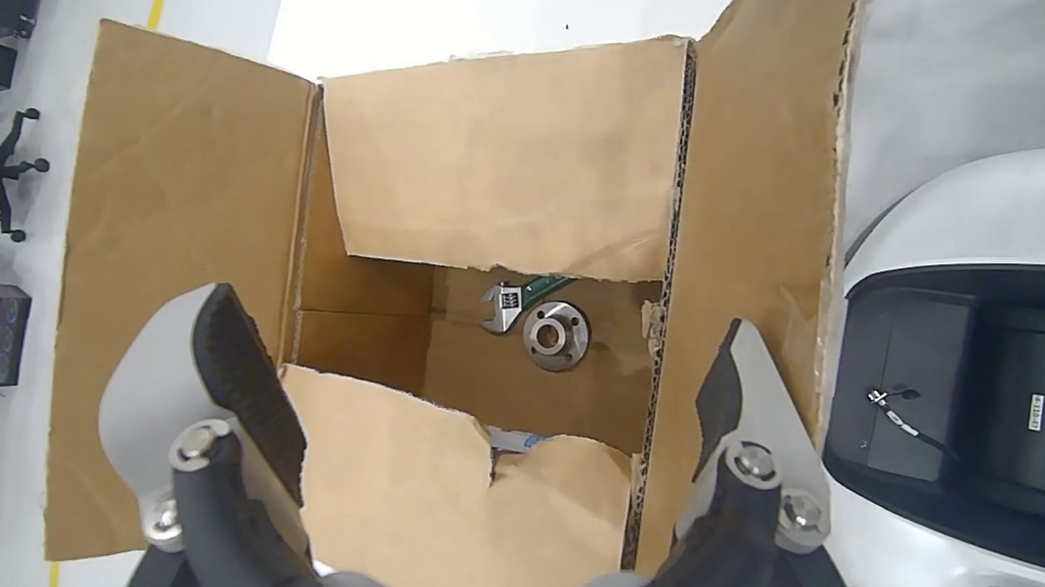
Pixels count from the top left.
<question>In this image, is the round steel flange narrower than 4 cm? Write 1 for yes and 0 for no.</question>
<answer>0</answer>
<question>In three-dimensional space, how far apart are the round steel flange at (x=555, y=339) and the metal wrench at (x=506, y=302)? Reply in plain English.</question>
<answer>The distance separating the round steel flange and the metal wrench is roughly 5 cm.</answer>
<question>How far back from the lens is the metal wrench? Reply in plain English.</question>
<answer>Measured from the camera, the metal wrench is 42 cm away.</answer>
